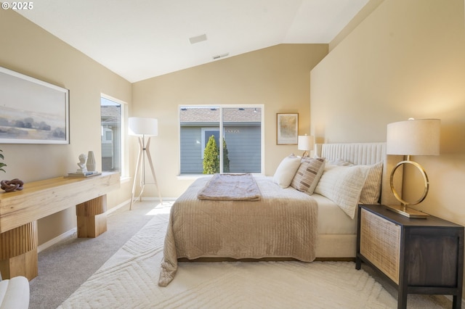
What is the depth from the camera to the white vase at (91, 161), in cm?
270.1
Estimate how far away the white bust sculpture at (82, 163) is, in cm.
257.8
